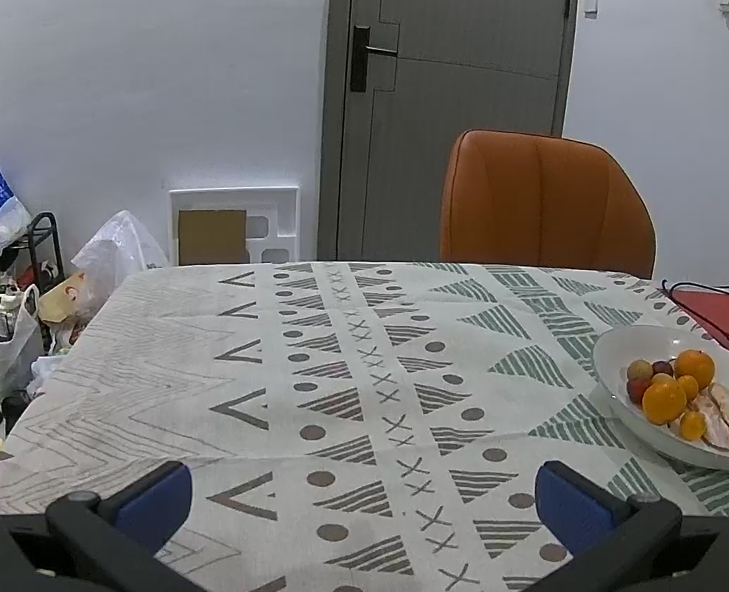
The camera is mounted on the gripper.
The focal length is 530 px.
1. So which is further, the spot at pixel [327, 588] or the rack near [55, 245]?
Farther: the rack near [55, 245]
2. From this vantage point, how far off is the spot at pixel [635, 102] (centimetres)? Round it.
The spot at pixel [635, 102] sits about 137 cm away.
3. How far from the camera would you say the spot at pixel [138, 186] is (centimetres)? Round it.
The depth is 171 cm.
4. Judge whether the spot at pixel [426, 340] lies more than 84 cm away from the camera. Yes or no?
No.
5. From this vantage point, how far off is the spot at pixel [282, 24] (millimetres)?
1564 mm, roughly.
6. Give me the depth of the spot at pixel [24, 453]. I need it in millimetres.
It's roughly 302 mm from the lens.
